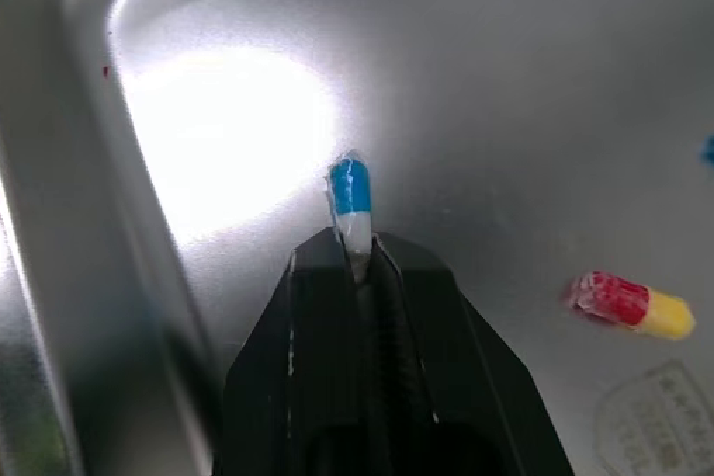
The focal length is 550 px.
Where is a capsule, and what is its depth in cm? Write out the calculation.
Location: (602, 295)
Edge pixels: (574, 285), (693, 327)
Size in pixels = sqrt((693 - 574)**2 + (327 - 285)**2) = 126 px
Actual size ~ 2.3 cm
Depth = focal length * actual size / size in pixels = 550 * 2.3 / 126 = 10.0 cm
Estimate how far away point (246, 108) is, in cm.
11.5
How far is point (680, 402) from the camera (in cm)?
10.3
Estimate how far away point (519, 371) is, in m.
0.067
